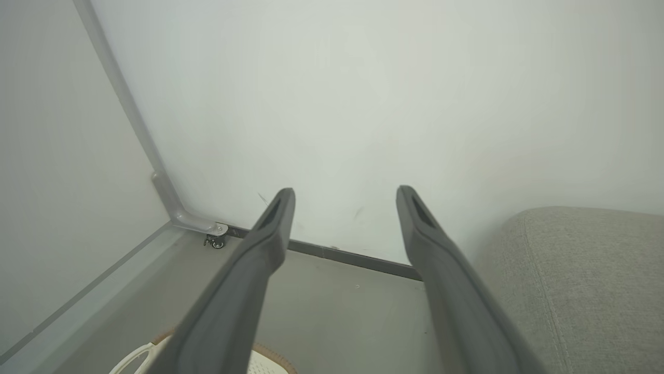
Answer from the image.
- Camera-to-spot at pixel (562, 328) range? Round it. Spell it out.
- twenty-three centimetres
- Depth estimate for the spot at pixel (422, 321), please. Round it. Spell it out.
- fifty-five centimetres
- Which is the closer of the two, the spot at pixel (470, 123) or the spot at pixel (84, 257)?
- the spot at pixel (470, 123)
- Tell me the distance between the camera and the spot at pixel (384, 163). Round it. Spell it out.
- fifty centimetres
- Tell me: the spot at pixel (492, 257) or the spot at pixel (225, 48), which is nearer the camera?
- the spot at pixel (492, 257)
